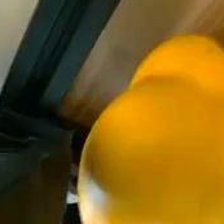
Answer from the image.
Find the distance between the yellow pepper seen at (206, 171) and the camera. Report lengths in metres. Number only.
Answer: 0.097
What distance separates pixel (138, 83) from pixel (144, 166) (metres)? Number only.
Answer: 0.023
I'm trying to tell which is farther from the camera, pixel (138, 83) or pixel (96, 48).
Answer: pixel (96, 48)
